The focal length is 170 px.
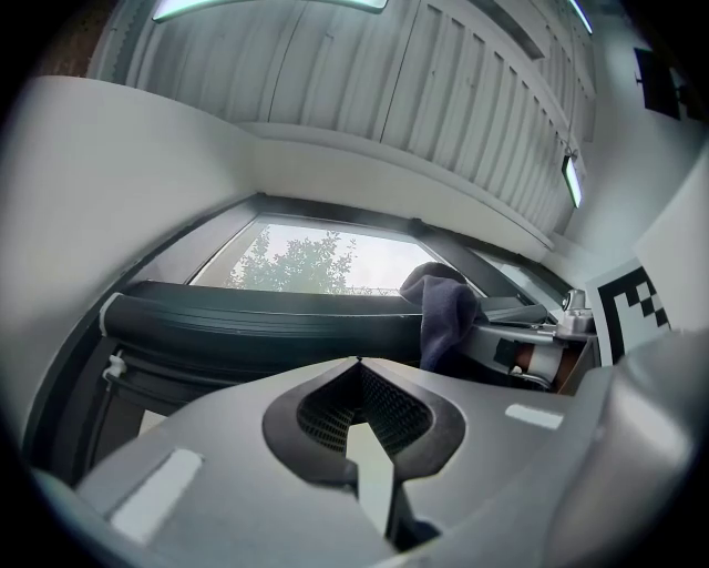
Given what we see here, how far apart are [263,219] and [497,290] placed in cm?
104.3

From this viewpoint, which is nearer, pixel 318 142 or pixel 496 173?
pixel 318 142

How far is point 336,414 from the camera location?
0.259 ft

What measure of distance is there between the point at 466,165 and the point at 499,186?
20.67 inches

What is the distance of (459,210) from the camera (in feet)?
3.58

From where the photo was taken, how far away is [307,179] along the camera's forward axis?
779mm

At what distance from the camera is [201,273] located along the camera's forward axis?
311 mm

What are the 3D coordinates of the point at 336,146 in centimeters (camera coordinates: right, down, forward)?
(-11.8, -74.9, 78.9)

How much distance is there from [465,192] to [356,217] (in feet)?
3.10

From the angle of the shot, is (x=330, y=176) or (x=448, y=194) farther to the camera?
(x=448, y=194)

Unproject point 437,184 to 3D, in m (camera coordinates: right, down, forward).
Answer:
(0.522, -0.631, 0.953)

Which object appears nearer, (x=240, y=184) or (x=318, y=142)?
(x=240, y=184)

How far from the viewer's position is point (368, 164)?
31.72 inches

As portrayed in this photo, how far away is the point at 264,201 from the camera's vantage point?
0.76 metres

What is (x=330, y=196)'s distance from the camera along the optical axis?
0.86 meters

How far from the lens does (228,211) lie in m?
0.43

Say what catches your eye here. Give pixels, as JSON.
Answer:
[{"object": "cloth", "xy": [442, 311]}]

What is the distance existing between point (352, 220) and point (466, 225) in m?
0.96
